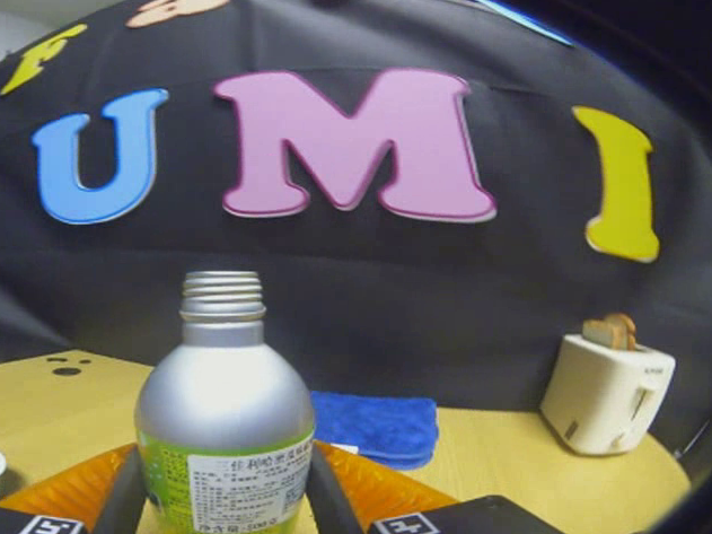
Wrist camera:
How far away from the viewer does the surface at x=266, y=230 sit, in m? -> 0.468 meters
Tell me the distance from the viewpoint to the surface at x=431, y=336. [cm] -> 47.1 centimeters
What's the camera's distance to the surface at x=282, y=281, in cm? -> 47.7 centimeters
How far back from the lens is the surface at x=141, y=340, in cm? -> 50.6 centimeters
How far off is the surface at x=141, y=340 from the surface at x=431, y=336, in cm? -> 49.2 centimeters
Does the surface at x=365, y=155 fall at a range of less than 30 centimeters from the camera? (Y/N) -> N
